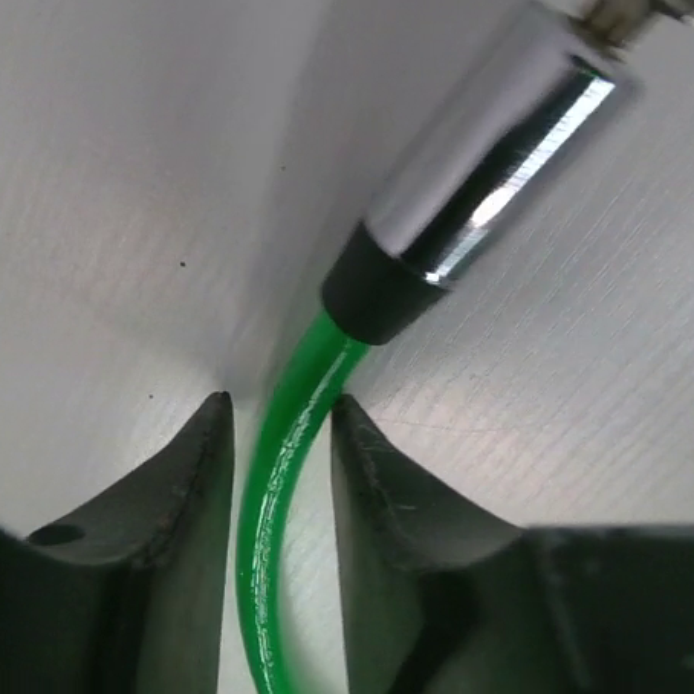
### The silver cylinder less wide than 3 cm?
yes

